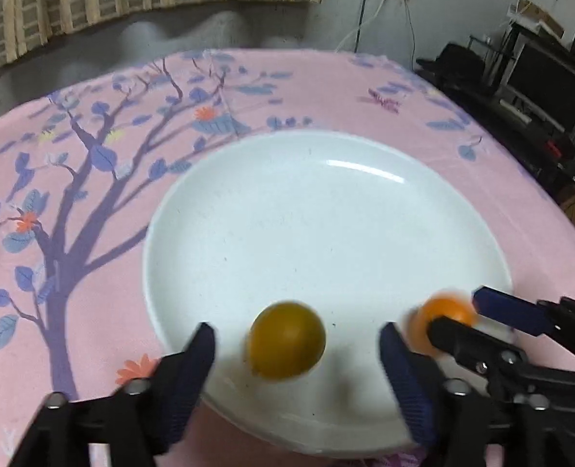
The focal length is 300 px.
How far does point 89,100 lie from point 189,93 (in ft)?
0.553

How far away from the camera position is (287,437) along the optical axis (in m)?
0.107

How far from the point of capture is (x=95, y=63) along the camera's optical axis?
2.204 feet

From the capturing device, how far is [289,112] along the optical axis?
0.347m

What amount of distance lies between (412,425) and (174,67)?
0.522 metres

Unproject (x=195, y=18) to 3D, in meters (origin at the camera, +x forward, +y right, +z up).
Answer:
(0.710, -0.286, 0.669)

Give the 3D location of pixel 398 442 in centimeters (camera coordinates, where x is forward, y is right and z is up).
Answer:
(10.6, 5.1, -9.6)

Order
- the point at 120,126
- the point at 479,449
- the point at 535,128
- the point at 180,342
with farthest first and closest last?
the point at 535,128
the point at 120,126
the point at 180,342
the point at 479,449

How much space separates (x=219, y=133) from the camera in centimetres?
30.0

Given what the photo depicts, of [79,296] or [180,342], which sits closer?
[180,342]

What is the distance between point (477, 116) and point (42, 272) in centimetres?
120.9

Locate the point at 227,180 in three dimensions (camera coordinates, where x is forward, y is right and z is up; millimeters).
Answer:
(232, -48, 43)

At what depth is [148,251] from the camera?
0.162m

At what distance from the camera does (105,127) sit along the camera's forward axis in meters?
0.298

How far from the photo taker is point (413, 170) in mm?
256

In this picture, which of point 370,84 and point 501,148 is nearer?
point 501,148

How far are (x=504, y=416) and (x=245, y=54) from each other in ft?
1.928

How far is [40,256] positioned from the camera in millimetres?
183

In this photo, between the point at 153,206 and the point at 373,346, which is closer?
the point at 373,346

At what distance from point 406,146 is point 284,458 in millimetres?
335

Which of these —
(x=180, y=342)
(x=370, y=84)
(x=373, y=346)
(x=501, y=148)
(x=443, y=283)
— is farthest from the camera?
(x=370, y=84)

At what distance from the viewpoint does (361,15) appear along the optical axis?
857 mm

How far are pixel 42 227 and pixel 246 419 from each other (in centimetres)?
23.9
